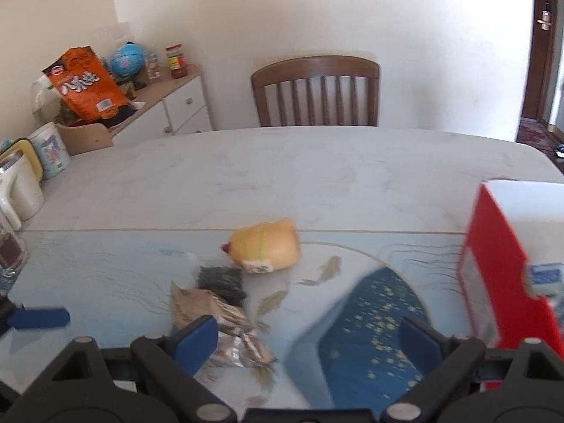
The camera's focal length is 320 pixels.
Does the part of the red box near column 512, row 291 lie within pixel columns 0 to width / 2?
no
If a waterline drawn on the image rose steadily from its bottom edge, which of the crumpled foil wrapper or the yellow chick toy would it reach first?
the crumpled foil wrapper
